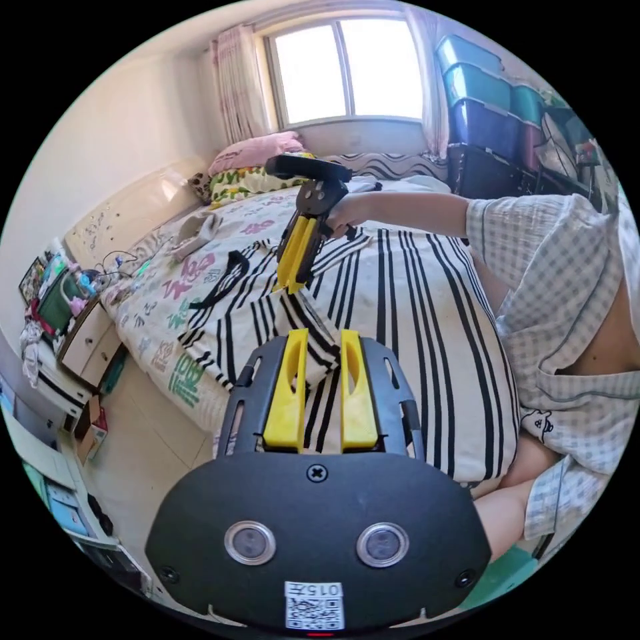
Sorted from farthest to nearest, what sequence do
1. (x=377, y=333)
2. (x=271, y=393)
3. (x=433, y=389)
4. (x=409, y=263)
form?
1. (x=409, y=263)
2. (x=377, y=333)
3. (x=433, y=389)
4. (x=271, y=393)

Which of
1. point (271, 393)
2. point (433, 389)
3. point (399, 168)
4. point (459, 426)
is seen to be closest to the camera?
point (271, 393)

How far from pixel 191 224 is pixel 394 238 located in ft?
2.94

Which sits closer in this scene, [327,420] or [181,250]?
[327,420]

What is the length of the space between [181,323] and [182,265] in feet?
1.23

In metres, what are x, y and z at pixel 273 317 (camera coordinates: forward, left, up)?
(0.346, 0.092, 0.017)

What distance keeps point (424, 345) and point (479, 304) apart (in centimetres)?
17.0

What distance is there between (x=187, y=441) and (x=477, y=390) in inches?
40.97

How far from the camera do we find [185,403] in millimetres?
279

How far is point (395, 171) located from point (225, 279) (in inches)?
59.04

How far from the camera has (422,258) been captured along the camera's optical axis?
1.349 feet

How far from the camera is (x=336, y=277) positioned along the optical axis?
0.41 metres

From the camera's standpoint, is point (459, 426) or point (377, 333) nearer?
point (459, 426)

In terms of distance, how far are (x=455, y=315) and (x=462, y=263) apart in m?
0.21

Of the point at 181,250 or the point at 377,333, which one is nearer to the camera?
the point at 377,333

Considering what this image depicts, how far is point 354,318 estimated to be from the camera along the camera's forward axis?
1.086 ft

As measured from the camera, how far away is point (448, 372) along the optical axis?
22.8 centimetres

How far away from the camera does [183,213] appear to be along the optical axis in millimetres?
1451

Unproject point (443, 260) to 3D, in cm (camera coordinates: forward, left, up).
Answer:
(40.2, -30.5, 16.8)

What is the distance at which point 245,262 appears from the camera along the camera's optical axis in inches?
19.03

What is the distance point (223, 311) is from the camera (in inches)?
15.34

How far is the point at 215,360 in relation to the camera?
308 mm

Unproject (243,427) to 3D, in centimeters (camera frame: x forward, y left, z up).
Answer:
(6.3, 3.1, -3.9)
